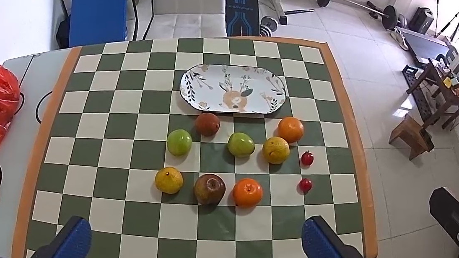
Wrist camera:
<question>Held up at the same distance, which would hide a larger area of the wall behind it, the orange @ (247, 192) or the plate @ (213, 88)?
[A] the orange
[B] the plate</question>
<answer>B</answer>
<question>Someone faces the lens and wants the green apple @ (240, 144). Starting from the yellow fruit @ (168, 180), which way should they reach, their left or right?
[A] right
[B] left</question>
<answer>B</answer>
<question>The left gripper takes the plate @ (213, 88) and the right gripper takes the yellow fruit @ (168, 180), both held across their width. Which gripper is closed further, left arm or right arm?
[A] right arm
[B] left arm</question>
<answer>A</answer>
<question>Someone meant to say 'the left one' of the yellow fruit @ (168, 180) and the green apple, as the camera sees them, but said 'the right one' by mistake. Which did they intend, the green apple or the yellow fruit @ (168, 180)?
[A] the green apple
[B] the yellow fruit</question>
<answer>B</answer>
